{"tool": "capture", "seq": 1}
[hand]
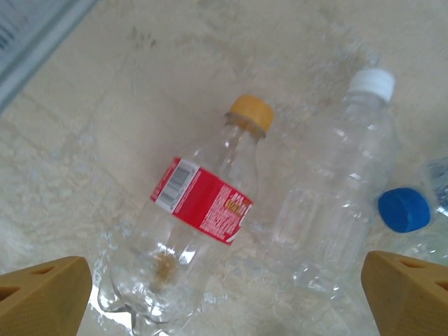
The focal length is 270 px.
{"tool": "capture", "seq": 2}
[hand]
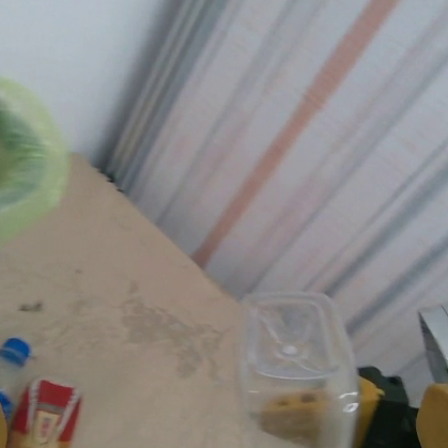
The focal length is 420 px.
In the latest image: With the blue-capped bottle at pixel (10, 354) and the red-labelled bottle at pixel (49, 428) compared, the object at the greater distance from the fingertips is the blue-capped bottle.
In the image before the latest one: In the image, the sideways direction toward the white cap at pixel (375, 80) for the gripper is right.
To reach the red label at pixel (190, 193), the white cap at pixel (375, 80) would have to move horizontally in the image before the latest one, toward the left.
